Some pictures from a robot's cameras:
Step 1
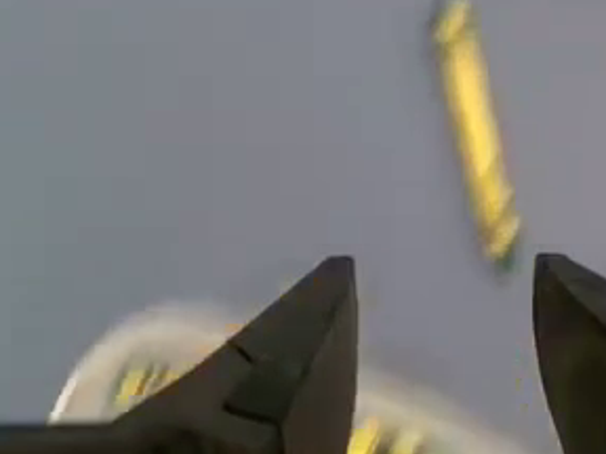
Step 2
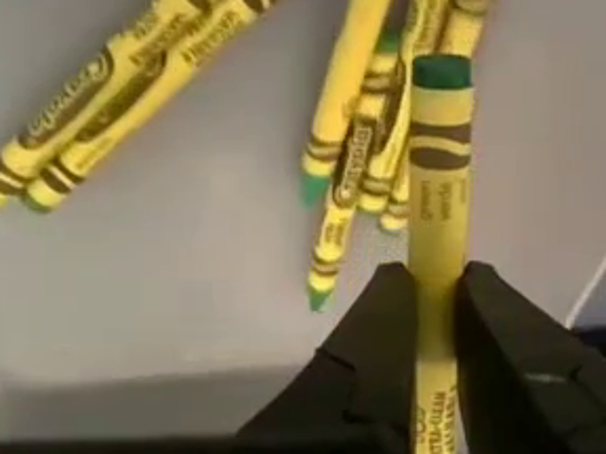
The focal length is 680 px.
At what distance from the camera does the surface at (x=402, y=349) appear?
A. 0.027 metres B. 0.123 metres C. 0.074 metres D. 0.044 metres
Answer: C
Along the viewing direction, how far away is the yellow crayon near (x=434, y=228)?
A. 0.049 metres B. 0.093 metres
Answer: B
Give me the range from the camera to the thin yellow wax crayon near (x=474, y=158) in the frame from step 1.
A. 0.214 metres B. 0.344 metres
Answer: A
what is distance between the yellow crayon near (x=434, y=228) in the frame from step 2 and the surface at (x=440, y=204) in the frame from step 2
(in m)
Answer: 0.003 metres
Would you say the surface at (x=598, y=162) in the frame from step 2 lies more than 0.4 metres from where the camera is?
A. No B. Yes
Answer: A
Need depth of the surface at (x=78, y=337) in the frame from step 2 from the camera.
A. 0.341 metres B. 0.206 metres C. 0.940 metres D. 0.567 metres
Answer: B
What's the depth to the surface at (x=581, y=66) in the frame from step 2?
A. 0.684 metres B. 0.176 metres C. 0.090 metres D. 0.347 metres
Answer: B
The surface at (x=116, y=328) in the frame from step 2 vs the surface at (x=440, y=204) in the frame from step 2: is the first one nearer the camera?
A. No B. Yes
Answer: A
